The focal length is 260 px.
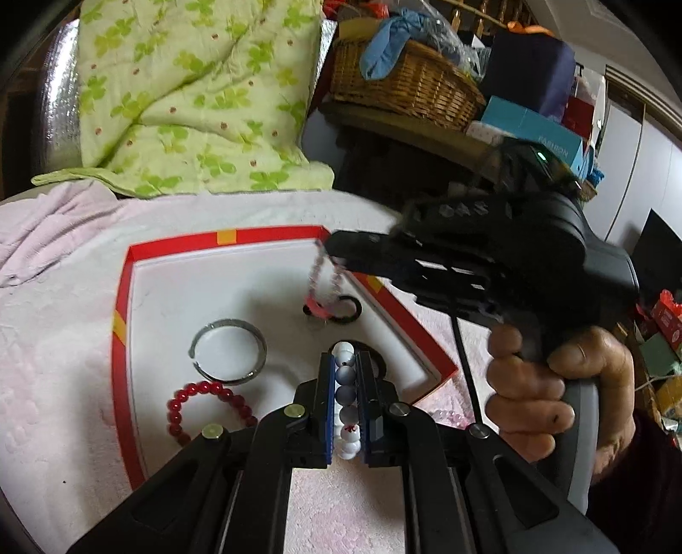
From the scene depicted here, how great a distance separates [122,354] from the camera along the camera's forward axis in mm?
149

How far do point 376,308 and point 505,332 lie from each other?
0.627ft

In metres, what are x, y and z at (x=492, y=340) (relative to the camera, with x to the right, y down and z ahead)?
(0.079, 0.025, 0.119)

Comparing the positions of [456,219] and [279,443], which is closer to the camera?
[279,443]

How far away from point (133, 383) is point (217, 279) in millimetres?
145

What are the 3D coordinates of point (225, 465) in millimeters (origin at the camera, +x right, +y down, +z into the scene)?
(-34, 52, 60)

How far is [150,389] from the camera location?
148mm

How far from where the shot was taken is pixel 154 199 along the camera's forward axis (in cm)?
40.1

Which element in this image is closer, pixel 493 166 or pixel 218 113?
pixel 493 166

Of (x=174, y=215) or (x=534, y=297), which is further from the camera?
(x=174, y=215)

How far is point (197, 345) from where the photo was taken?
19.2 cm

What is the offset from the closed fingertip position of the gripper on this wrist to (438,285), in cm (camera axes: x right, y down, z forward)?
(6.6, -4.0, 3.6)

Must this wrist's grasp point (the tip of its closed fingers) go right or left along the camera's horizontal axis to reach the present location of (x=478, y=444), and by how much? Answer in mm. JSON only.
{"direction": "right", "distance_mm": 41}

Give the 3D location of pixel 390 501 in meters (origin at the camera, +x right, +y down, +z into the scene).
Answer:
(0.035, 0.147, 0.138)

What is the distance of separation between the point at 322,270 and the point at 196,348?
0.183 m

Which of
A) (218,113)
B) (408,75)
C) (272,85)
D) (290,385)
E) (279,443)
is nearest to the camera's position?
(279,443)

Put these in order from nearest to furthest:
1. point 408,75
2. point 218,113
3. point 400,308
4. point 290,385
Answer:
point 290,385 < point 400,308 < point 408,75 < point 218,113

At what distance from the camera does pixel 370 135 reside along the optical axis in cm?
94.2

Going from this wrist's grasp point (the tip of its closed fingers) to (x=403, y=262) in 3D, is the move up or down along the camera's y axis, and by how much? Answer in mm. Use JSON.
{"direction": "up", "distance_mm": 53}

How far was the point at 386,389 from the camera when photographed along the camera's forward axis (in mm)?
94

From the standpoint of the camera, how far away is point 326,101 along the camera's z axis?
760 millimetres

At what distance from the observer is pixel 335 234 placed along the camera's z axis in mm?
172

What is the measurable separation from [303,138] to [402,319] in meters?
0.874

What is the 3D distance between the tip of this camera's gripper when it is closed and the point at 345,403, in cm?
2.4

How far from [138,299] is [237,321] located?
4.50 inches

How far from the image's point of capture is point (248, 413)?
15.9 centimetres

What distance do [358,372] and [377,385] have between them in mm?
13
